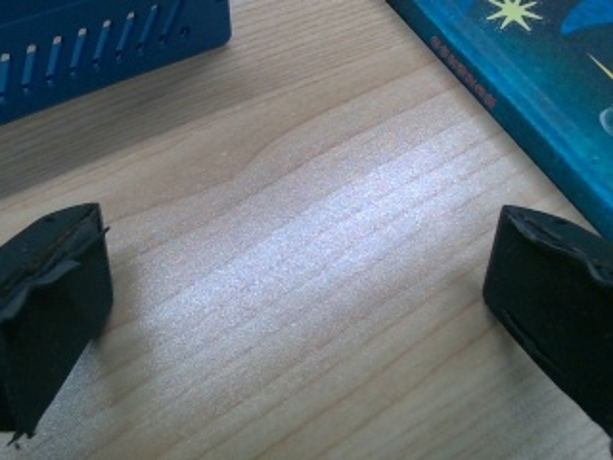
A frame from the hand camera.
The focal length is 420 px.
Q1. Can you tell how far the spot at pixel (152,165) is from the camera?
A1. Maybe 10.9 cm.

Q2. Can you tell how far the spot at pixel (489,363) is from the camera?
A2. Maybe 9.6 cm.

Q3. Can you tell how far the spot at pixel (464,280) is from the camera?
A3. Maybe 10.4 cm.

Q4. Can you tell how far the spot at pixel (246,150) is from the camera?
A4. Maybe 11.3 cm.

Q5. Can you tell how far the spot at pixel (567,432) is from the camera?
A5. Maybe 9.2 cm.

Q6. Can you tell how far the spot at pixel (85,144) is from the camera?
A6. Maybe 11.0 cm.

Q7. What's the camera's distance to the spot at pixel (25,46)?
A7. About 9.6 cm from the camera.

